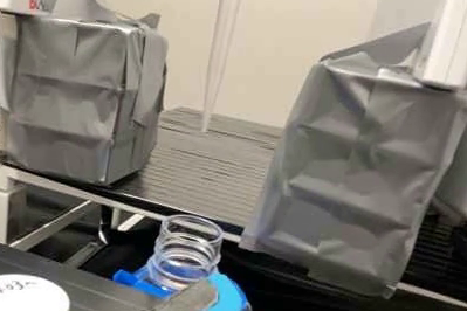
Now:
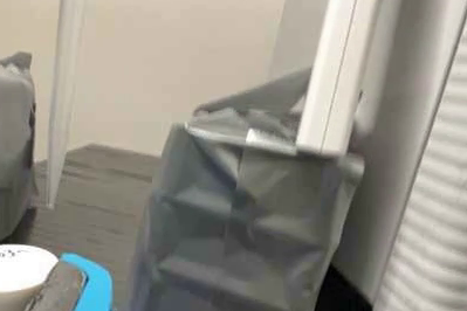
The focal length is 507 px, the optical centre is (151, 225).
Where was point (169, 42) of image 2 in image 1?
[261, 10]
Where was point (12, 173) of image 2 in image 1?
[149, 114]
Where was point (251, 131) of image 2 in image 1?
[381, 70]
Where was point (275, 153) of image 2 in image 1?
[402, 87]
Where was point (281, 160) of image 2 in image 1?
[407, 93]
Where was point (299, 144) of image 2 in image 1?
[424, 78]
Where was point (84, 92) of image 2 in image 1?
[175, 59]
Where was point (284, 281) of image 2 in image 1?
[399, 195]
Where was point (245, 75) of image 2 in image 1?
[335, 43]
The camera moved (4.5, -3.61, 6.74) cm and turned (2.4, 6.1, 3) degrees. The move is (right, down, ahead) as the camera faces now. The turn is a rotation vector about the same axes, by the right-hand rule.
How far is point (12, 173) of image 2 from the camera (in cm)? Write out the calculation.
In image 1: (149, 114)
Lens distortion: small
Without the rotation = (149, 114) rotated by (-2.4, -6.1, -3) degrees = (90, 137)
Parallax in x = 90 − 12 = 78 px
Pixels from centre = 90 − 151 = -61 px
Depth = (focal length × move right − pixels from centre × move ahead) ÷ parallax = (507 × 4.5 − (-61) × 6.74) ÷ 78 = (2281.5 − (-411.14)) ÷ 78 = 2692.64 ÷ 78 = 34.5 cm
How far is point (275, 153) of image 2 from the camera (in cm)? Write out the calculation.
In image 1: (402, 87)
Lens distortion: too large to triangulate
Depth ≈ 21.9 cm
